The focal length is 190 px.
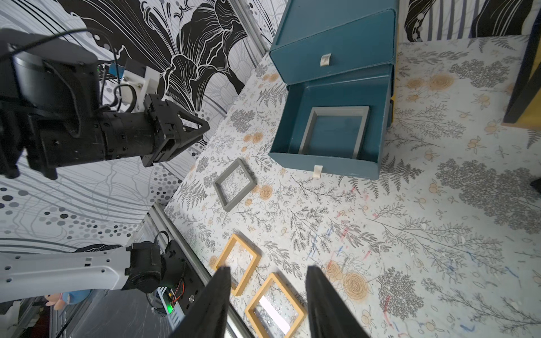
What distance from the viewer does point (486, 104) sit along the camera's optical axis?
334 mm

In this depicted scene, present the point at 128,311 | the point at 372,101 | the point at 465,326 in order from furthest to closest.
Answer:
the point at 128,311
the point at 372,101
the point at 465,326

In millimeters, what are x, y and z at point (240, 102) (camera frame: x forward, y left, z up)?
(733, 106, 240)

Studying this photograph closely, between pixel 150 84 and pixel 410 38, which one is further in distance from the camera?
pixel 410 38

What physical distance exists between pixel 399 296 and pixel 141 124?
44.6 centimetres

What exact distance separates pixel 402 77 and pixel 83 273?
2.432 ft

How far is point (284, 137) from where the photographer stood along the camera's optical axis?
0.402 m

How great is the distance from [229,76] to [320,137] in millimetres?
547

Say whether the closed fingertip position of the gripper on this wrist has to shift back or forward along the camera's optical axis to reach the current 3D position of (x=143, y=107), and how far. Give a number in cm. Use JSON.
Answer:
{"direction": "forward", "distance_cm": 18.3}

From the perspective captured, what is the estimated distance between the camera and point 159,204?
2.384ft

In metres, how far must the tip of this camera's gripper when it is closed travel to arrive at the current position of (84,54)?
0.267

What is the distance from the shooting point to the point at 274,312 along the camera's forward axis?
0.365 m

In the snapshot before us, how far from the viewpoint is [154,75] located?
303 millimetres

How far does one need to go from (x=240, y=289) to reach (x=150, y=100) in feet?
1.228

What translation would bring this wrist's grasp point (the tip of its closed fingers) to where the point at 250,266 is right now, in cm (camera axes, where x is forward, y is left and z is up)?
(31.4, 3.9, -14.6)

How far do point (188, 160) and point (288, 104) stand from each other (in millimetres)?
534

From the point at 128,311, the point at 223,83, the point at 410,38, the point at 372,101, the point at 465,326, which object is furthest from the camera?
the point at 223,83

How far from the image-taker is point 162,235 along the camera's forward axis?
625 millimetres

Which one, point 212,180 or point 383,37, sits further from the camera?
point 212,180

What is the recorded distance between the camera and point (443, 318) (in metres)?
0.258

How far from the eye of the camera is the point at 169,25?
589 millimetres

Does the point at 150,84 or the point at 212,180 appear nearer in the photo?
the point at 150,84

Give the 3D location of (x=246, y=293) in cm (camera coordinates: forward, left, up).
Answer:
(40.8, 4.5, -25.0)

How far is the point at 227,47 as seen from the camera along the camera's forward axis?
28.90 inches

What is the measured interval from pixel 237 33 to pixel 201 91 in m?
0.263

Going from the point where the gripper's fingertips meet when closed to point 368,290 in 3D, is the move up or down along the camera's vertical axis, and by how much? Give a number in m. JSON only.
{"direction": "down", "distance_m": 0.135}

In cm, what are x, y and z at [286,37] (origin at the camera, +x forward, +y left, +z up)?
(34.2, -3.4, 22.2)
